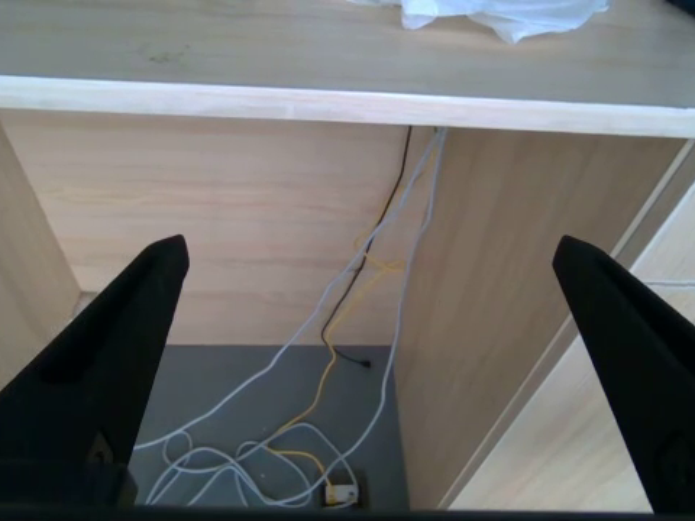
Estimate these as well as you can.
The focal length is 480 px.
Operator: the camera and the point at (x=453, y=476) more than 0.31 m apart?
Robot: Yes.
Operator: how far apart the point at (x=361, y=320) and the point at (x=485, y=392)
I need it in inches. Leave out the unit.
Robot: 23.0
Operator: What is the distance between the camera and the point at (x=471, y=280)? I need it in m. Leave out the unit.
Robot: 0.707
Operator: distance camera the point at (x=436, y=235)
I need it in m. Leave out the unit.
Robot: 0.872
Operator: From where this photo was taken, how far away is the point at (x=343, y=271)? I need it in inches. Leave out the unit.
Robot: 43.1
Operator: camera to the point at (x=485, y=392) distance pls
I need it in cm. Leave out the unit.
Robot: 63.6
